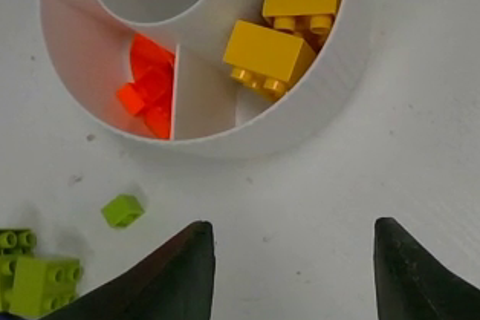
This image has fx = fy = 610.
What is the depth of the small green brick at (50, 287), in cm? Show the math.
True size ≈ 3.3 cm
Endpoints: (12, 287), (75, 287)
Apparent size = 75 − 12 = 63 px
Distance = focal length × true size ÷ apparent size = 610 × 3.3 ÷ 63 = 32.0 cm
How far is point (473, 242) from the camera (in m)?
0.303
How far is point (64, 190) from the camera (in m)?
0.363
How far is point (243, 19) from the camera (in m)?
0.253
